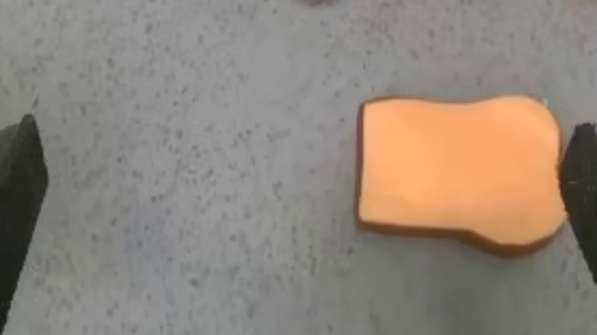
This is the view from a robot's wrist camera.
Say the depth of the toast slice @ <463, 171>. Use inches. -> 16.3 inches
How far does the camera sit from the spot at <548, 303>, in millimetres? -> 405 millimetres
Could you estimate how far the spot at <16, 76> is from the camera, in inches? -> 18.7 inches
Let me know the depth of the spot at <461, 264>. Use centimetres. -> 41.5 centimetres
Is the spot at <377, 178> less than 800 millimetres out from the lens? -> yes
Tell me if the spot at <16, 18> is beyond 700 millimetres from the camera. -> no
